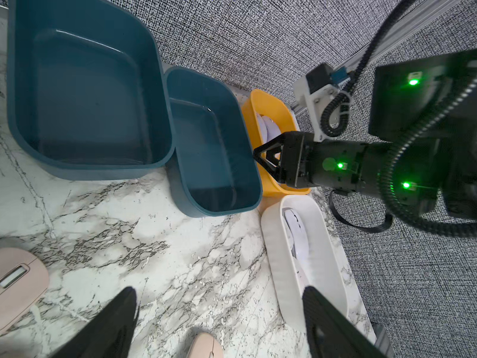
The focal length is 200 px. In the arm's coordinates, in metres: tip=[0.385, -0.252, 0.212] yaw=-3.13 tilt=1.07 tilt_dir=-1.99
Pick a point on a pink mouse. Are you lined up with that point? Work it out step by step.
Pink mouse: at (205, 345)
Spot straight below the gripper: (115, 291)
Error right in the image ≈ 0.117 m
Error up in the image ≈ -0.060 m
Image right, in the arm's axes = (cos(yaw), sin(yaw)) = (cos(-3.13), sin(-3.13)) = (-1.000, -0.012)
Image up, in the arm's axes = (-sin(yaw), cos(yaw)) = (0.012, -1.000)
Move = error right × image right + error up × image up = 0.117 × (-1.000, -0.012) + (-0.060) × (0.012, -1.000) = (-0.118, 0.059) m
New position = tip + move = (0.385, -0.252) + (-0.118, 0.059) = (0.267, -0.193) m
Distance to move = √((-0.118)² + 0.059²) = 0.132 m
Lined up (within 0.02 m)? 0.132 ≥ 0.02, so no
